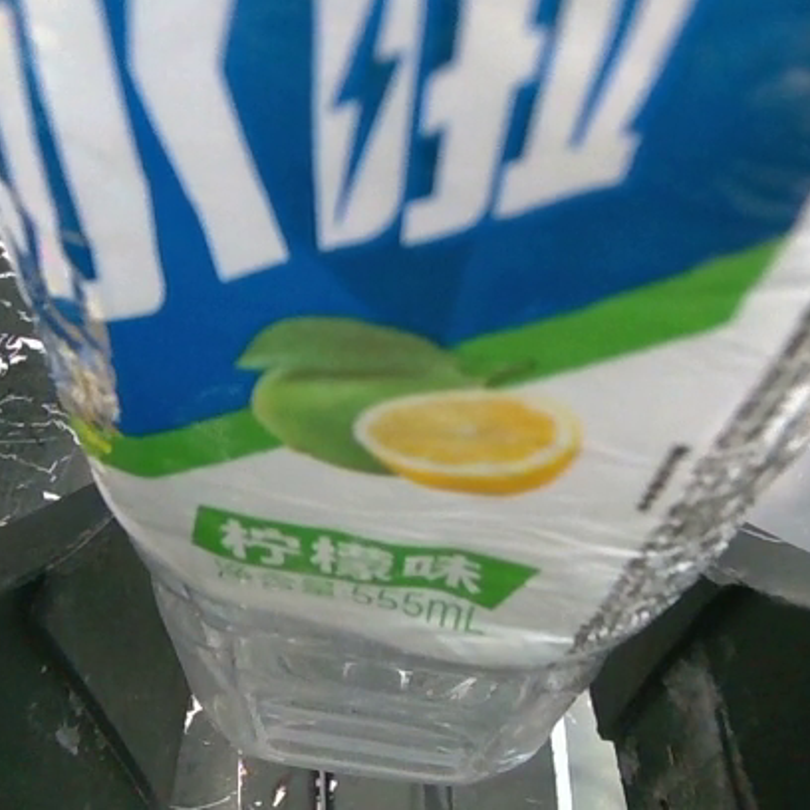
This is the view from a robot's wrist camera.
Can you tell how far the bottle near x=461, y=213 is from the camera in inches? Format: JSON
Answer: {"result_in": 1.9}
